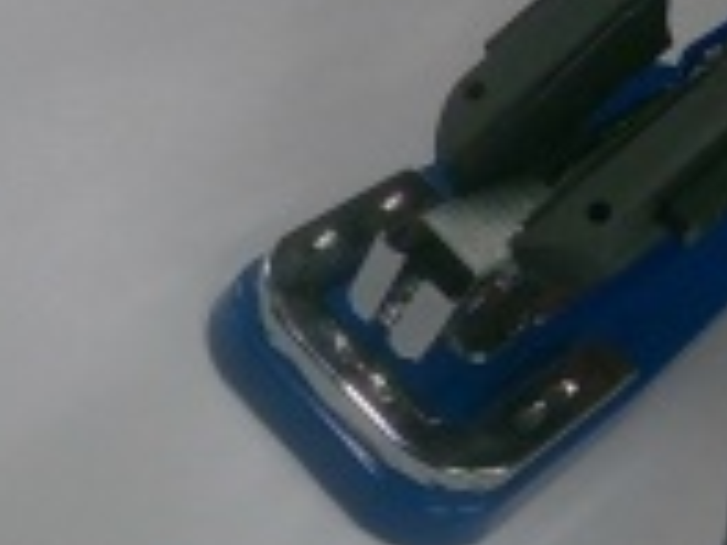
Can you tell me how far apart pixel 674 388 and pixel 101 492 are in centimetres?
10.9

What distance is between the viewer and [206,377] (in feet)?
0.658

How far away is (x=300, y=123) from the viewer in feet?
0.814

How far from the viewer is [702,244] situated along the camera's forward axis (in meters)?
0.242

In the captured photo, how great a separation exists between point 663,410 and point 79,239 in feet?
0.356

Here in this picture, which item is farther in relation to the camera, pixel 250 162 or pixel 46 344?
pixel 250 162

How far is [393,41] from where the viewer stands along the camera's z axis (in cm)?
27.5

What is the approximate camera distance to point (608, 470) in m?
0.217

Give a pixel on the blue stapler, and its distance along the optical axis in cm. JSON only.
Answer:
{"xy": [454, 459], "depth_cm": 18.7}

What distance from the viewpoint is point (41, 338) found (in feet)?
0.637

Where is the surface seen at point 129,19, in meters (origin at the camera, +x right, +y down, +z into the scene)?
(-0.050, -0.054, 0.252)

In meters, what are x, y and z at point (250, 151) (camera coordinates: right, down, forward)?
(-0.023, -0.024, 0.239)

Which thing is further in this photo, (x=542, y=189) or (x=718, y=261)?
(x=718, y=261)

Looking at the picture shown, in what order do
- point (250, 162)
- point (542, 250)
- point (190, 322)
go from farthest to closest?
point (250, 162), point (190, 322), point (542, 250)

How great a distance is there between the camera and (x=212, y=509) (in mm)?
185

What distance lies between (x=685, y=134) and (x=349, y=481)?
0.069 metres

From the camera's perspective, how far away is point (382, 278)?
0.181 meters
